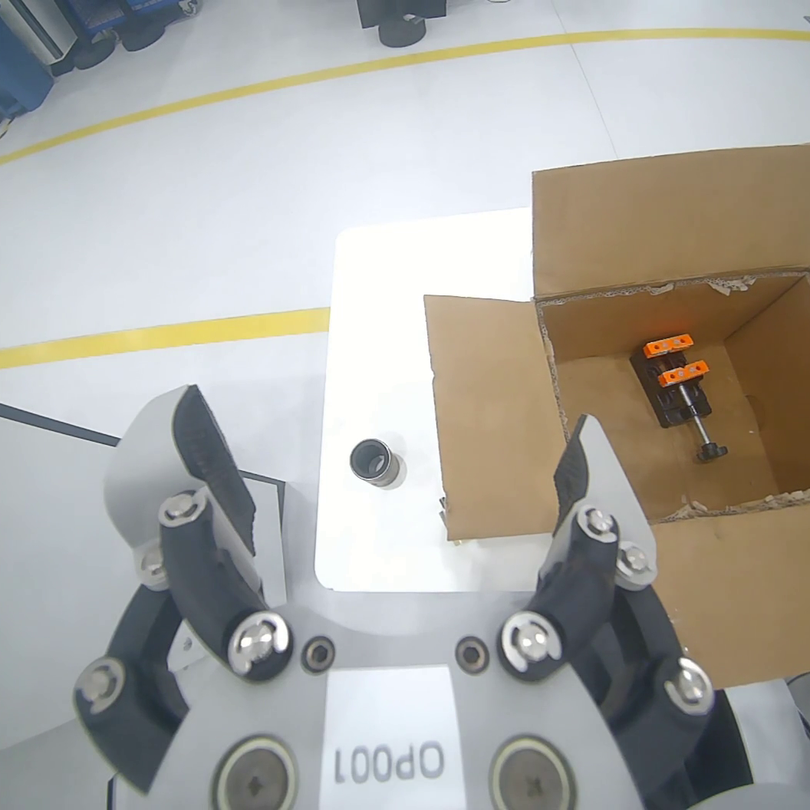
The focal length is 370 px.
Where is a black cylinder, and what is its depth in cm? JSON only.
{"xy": [375, 463], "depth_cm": 44.8}
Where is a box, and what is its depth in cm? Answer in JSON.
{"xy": [676, 228], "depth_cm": 34.2}
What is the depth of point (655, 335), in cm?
46.9
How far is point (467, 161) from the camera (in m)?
1.508
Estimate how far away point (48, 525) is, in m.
0.411
